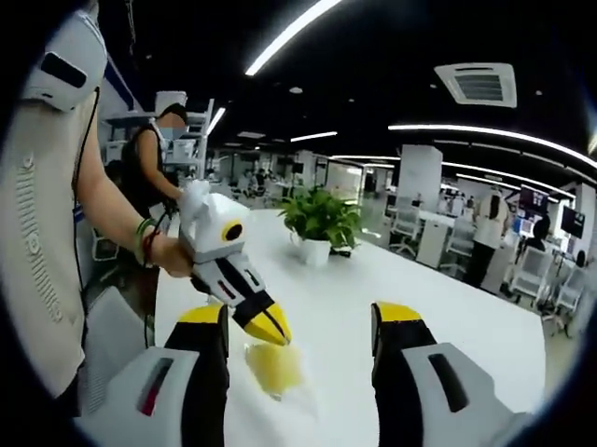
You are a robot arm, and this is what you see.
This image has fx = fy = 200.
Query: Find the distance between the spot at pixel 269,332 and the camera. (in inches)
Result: about 7.2 in
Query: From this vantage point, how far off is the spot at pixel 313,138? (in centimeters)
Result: about 573.4 cm
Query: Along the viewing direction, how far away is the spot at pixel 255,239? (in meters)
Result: about 1.146 m
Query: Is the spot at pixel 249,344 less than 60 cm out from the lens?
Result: yes
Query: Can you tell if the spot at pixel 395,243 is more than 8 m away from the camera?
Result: no
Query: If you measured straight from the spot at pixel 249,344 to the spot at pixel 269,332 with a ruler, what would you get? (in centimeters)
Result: about 29.4 cm
